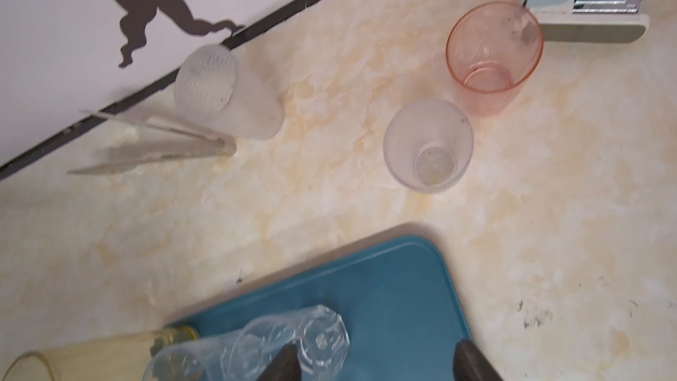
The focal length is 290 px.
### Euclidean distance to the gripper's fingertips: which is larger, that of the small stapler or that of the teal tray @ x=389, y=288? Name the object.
small stapler

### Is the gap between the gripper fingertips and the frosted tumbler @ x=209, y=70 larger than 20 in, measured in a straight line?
No

